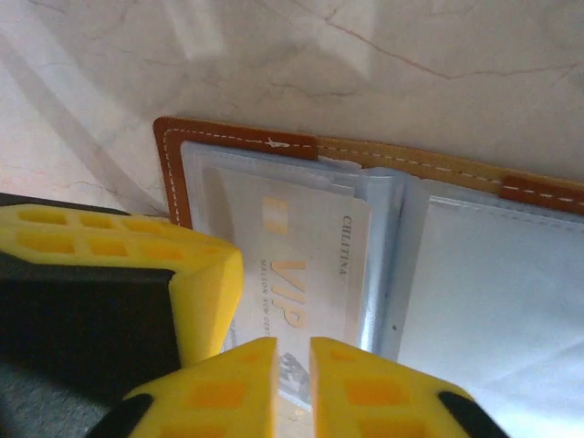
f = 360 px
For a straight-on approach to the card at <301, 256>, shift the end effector 0.002 m to the right and 0.018 m up.
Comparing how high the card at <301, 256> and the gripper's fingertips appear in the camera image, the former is higher.
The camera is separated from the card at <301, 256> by 0.101 m.
